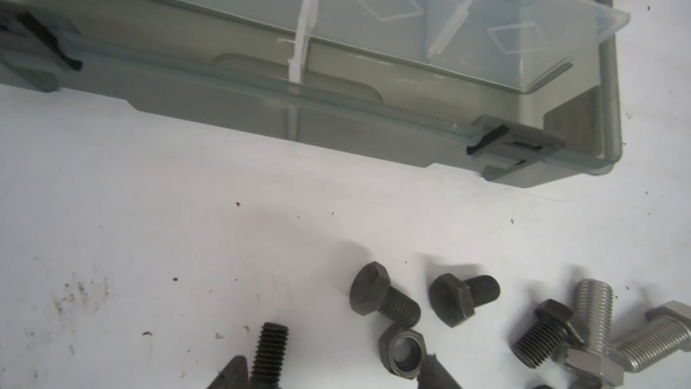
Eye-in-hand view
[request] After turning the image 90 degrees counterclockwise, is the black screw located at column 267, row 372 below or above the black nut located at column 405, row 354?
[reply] Below.
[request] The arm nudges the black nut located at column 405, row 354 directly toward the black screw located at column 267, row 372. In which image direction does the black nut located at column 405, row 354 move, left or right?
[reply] Left.
